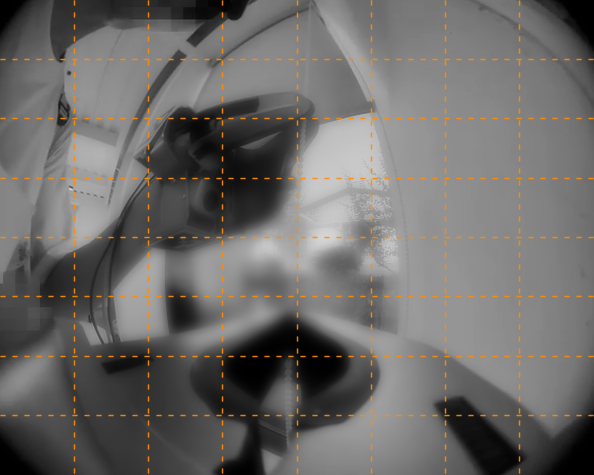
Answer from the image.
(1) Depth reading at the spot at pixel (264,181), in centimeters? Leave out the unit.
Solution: 13.7
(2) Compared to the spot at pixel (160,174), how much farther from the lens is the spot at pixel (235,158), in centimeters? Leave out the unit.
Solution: 3.5
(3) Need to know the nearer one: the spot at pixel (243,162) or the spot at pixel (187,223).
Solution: spot at pixel (187,223)
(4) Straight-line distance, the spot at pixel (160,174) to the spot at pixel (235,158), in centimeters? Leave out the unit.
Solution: 6.8
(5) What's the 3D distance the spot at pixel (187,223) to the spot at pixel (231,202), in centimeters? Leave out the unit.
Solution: 5.3
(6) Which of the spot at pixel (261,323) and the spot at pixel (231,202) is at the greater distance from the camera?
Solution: spot at pixel (231,202)
